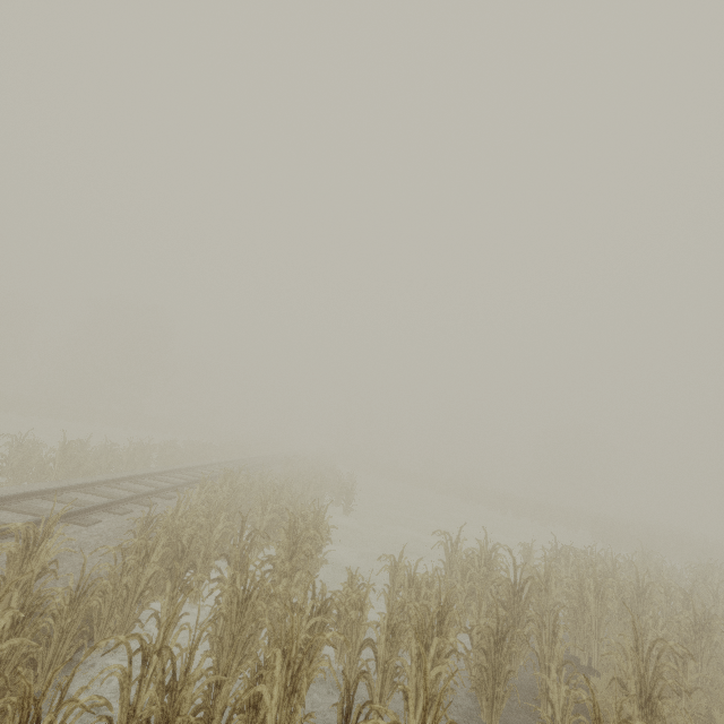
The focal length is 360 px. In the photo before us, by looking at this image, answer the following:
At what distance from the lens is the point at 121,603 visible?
511 cm

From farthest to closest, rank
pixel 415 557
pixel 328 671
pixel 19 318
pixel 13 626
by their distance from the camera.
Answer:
1. pixel 19 318
2. pixel 415 557
3. pixel 328 671
4. pixel 13 626

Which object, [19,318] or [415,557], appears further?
[19,318]

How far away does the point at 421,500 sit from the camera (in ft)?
111

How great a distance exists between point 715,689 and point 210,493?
39.2 ft

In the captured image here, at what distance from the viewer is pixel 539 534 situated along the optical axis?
2662cm

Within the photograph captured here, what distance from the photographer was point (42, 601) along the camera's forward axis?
3.93 meters

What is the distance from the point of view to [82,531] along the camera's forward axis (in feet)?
24.4

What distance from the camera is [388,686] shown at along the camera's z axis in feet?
16.0

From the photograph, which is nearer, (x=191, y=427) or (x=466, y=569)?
(x=466, y=569)

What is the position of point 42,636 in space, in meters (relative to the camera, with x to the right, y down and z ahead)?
(-3.74, 3.21, 4.23)

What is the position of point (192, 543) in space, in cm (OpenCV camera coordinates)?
(-329, 353, 705)

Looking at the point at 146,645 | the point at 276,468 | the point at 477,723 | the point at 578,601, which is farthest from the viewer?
the point at 276,468

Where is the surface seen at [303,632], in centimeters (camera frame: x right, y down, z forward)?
(-80, 370, 495)

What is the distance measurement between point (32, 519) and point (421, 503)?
28.5m

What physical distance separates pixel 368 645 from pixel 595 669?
595 centimetres

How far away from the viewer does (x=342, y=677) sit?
581 centimetres
